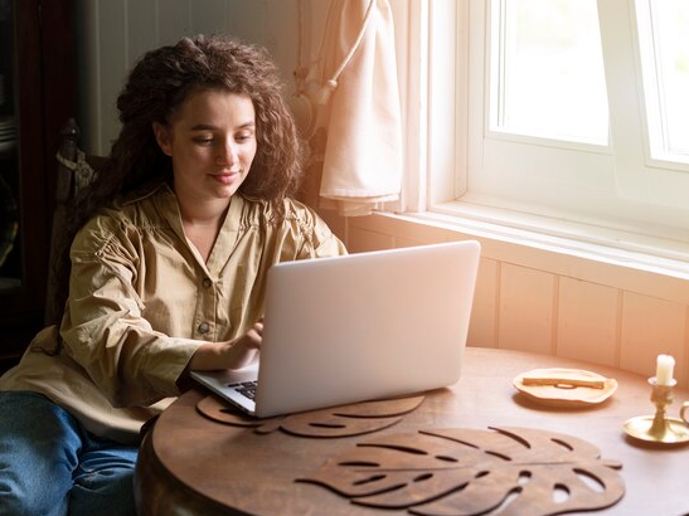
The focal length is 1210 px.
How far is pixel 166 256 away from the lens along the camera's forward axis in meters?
2.10

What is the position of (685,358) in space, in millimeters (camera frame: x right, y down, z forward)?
(544, 160, 1935)

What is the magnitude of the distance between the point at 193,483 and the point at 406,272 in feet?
1.41

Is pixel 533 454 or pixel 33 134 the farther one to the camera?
pixel 33 134

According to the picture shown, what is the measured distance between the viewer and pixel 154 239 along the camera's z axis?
2.11 m

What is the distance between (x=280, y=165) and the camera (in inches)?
88.4

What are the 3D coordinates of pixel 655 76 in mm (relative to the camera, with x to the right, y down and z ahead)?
(540, -316, 2108)

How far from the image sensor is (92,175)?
2.47 metres

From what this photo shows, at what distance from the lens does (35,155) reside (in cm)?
279

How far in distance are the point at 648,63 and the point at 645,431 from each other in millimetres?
744

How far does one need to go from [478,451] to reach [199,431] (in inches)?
14.7

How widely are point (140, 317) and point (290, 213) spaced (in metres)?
0.40

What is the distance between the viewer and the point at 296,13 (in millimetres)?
2530

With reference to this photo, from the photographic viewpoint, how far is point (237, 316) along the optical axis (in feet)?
7.04

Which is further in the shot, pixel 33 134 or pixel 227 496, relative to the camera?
pixel 33 134

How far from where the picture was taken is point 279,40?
102 inches

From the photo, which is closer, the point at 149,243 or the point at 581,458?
the point at 581,458

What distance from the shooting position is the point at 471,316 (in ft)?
7.44

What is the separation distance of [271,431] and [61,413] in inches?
21.6

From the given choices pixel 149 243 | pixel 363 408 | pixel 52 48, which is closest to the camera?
pixel 363 408

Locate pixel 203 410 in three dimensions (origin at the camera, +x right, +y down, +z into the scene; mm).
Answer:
(-198, 215, 1695)

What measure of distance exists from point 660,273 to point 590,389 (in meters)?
0.27

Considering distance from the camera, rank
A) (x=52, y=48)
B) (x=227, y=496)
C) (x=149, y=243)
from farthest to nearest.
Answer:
(x=52, y=48) > (x=149, y=243) > (x=227, y=496)
